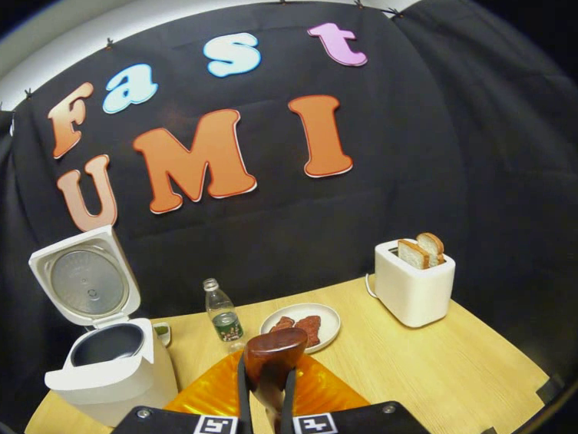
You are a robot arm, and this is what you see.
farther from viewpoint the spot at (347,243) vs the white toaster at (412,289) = spot at (347,243)
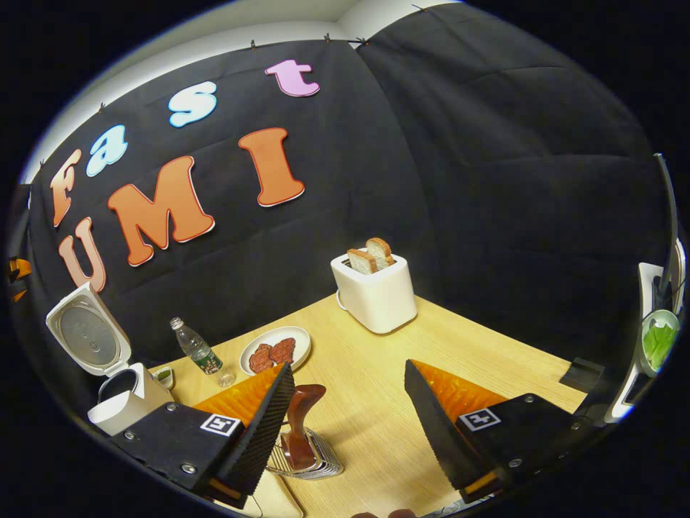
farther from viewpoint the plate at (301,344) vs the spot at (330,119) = spot at (330,119)
